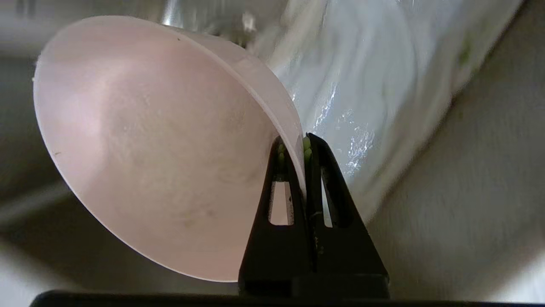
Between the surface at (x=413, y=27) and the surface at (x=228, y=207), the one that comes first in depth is the surface at (x=228, y=207).
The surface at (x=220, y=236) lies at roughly 183 mm from the camera.
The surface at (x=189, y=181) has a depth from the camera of 195 mm.
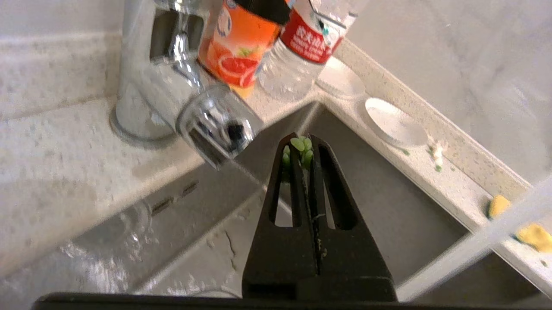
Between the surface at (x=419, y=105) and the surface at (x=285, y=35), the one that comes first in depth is the surface at (x=285, y=35).
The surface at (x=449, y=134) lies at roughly 470 mm from the camera.
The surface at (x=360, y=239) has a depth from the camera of 81 mm.
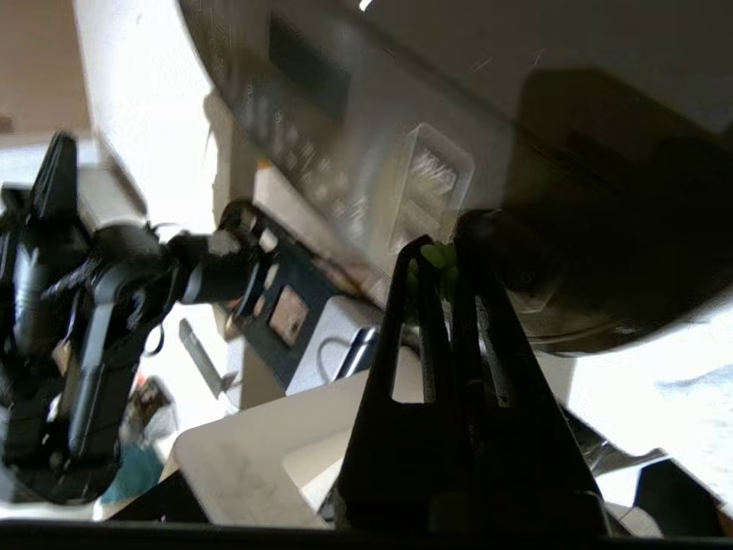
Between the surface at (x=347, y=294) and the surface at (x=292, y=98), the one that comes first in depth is the surface at (x=292, y=98).
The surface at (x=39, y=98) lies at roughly 1501 mm from the camera.
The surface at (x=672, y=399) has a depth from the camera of 289 mm.
